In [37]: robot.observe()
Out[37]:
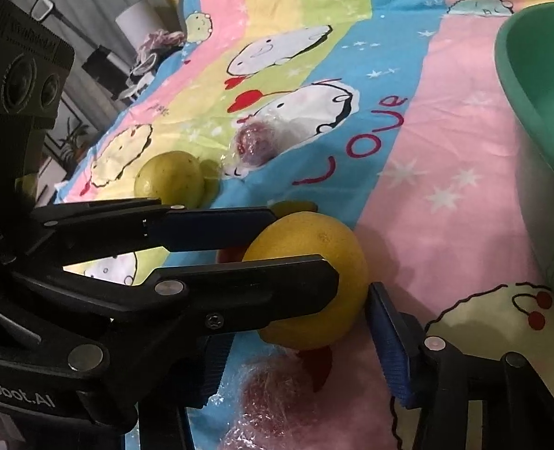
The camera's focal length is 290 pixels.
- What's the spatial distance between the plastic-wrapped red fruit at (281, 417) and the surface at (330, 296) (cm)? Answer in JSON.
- {"value_cm": 7}
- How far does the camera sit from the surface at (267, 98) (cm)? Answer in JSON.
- {"value_cm": 27}
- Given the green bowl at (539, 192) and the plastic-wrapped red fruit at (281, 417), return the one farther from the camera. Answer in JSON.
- {"value": "plastic-wrapped red fruit"}
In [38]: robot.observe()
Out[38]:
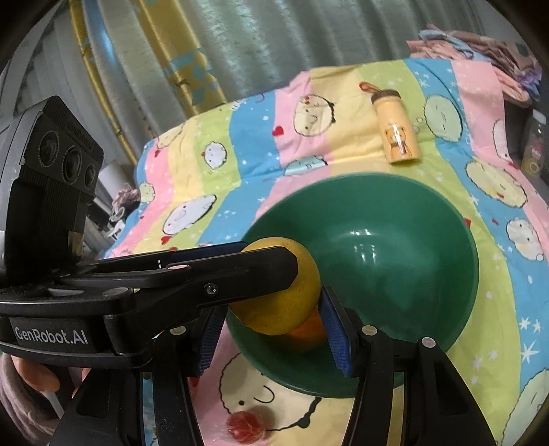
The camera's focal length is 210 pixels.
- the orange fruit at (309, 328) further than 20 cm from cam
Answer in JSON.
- {"value": false}
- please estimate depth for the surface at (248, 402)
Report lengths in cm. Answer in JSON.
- {"value_cm": 15}
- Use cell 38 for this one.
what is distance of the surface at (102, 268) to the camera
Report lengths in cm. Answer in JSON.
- {"value_cm": 9}
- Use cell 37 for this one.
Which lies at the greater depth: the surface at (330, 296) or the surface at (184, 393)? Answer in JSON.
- {"value": "surface at (330, 296)"}
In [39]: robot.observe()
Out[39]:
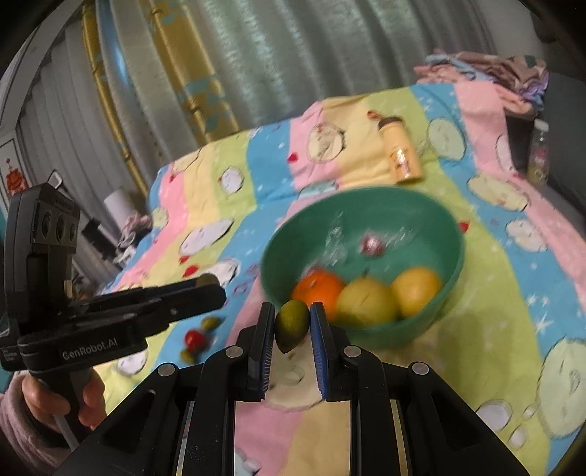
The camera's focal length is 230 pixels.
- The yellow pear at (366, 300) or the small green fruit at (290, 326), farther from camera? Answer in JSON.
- {"value": "yellow pear"}
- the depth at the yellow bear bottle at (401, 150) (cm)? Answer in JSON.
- {"value_cm": 38}
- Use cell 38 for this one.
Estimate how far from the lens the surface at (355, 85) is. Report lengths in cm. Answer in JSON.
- {"value_cm": 34}
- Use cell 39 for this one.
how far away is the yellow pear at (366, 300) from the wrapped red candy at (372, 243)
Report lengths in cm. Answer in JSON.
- {"value_cm": 13}
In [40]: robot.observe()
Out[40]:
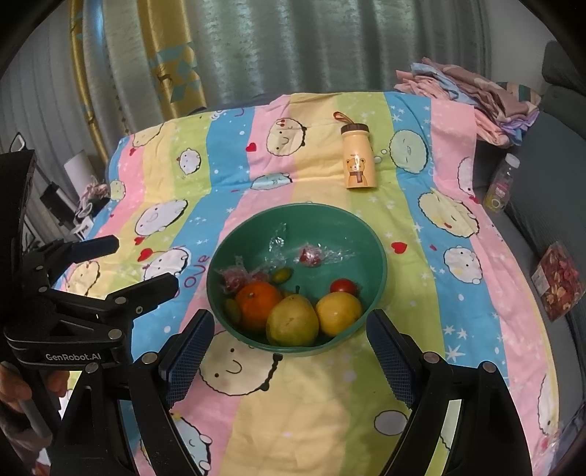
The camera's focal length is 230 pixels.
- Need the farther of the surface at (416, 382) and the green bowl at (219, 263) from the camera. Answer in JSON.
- {"value": "green bowl at (219, 263)"}
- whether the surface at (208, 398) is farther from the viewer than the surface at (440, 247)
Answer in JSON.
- {"value": false}
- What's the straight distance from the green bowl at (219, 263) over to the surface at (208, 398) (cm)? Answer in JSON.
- {"value_cm": 17}
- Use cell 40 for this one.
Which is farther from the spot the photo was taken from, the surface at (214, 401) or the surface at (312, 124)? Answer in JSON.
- {"value": "surface at (312, 124)"}
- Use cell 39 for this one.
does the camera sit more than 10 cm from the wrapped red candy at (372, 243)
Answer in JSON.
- {"value": true}
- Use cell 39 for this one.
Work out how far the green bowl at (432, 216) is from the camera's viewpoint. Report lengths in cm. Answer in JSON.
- {"value_cm": 21}
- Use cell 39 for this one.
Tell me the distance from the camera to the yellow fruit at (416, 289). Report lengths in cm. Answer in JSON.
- {"value_cm": 17}
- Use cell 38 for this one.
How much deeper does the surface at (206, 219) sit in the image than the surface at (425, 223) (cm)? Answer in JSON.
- {"value_cm": 28}
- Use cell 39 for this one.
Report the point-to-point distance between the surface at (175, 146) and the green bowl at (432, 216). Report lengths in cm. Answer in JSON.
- {"value_cm": 119}
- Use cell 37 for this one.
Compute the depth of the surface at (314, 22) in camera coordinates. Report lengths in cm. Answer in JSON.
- {"value_cm": 39}
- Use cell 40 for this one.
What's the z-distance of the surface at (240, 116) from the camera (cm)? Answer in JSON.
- {"value_cm": 50}
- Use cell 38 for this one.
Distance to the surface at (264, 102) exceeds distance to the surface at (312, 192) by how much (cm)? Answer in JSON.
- {"value_cm": 22}
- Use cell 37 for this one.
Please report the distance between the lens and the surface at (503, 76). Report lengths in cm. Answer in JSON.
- {"value_cm": 6}
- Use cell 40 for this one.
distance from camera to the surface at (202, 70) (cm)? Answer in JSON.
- {"value_cm": 69}
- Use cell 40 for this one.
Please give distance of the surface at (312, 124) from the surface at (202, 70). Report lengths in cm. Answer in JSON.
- {"value_cm": 69}
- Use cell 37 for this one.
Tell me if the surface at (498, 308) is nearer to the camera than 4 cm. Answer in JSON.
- {"value": false}
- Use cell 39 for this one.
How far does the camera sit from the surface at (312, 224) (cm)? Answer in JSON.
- {"value_cm": 30}
